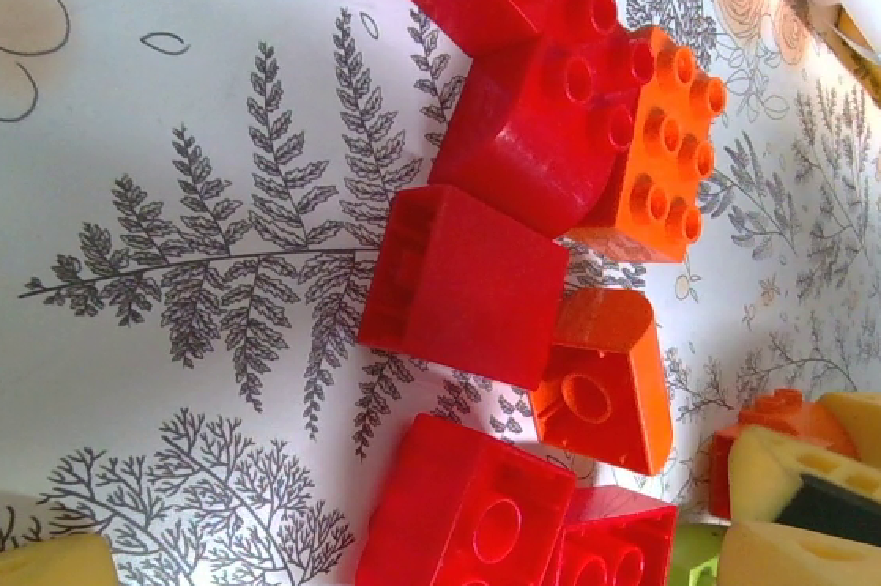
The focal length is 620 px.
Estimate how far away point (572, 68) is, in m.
0.119
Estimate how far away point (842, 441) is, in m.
0.222
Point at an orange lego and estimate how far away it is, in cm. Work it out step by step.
Location: (599, 400)
Edges: (589, 455), (641, 295)
Apparent span = sqrt((641 - 589)^2 + (455 - 295)^2) = 168 px
True span: about 3.9 cm
Depth = focal length * true span / apparent span = 620 * 3.9 / 168 = 14.4 cm
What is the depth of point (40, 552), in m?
0.082
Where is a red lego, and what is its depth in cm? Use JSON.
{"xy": [470, 511], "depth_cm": 11.4}
